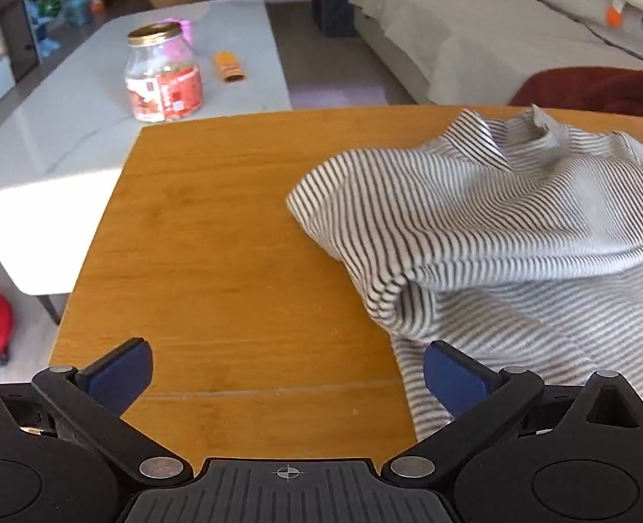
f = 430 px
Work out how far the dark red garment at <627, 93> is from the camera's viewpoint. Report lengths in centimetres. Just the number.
50.0
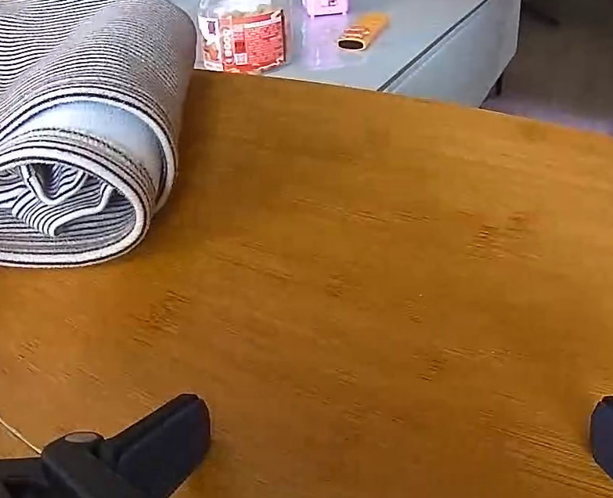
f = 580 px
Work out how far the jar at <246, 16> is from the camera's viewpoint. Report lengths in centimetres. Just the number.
65.9
